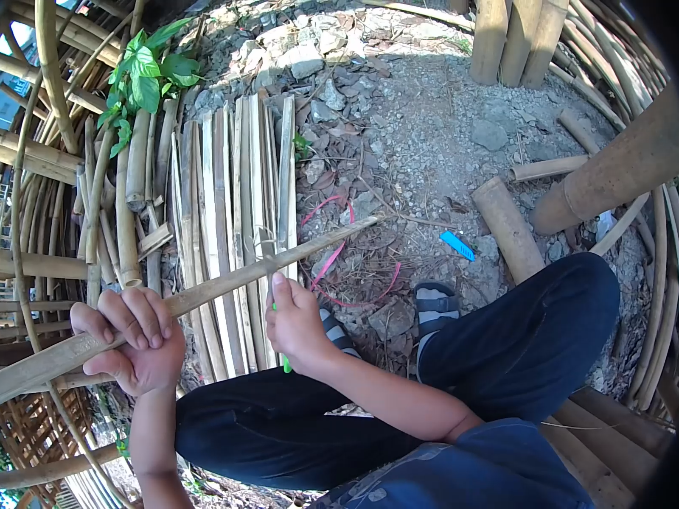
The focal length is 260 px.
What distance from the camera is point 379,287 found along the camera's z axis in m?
0.63

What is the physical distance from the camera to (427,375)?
50.0cm

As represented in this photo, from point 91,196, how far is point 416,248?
1145 mm

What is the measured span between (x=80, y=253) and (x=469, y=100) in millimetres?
1520

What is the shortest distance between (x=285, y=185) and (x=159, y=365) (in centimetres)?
57.0

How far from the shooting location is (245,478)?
0.25 m

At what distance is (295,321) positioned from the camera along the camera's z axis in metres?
0.27

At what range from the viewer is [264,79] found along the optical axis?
756mm

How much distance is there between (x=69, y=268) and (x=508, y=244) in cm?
199.9

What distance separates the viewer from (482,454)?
0.568 ft

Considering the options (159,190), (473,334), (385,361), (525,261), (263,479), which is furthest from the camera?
(159,190)

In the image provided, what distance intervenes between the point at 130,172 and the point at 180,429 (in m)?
0.84

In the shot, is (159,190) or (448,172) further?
(159,190)

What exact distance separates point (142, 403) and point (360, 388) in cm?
24.9

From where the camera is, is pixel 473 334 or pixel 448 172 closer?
pixel 473 334

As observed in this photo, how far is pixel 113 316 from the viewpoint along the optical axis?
0.14 metres

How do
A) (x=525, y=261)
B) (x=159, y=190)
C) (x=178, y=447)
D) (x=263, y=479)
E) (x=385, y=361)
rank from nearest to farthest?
(x=178, y=447)
(x=263, y=479)
(x=525, y=261)
(x=385, y=361)
(x=159, y=190)

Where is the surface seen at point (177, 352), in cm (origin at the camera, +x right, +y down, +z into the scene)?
(-14.3, 8.8, 19.0)

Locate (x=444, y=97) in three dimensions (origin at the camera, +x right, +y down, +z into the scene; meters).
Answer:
(0.320, -0.460, 0.626)

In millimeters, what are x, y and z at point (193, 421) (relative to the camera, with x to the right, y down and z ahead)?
(-175, 208, 237)

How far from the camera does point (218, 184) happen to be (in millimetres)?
652

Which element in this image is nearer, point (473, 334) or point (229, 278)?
point (229, 278)

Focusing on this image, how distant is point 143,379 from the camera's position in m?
0.15
